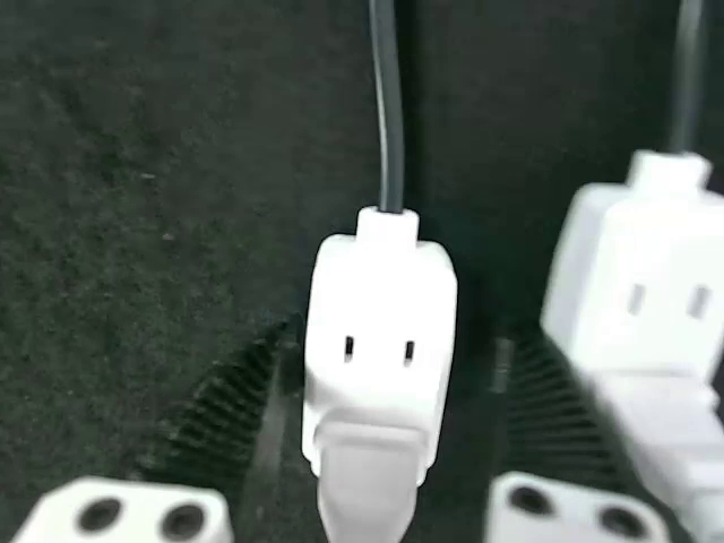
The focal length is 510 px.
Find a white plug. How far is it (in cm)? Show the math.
Pixel: (382, 299)
Edge pixels: (305, 368), (447, 381)
Size in pixels = √((447 - 305)² + (381 - 368)²) = 143 px
Real size ≈ 2.9 cm
Distance from the camera = focal length · real size / size in pixels = 510 · 2.9 / 143 = 10.3 cm
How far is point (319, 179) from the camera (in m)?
0.112
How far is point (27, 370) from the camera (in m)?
0.129
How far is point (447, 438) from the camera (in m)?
0.143
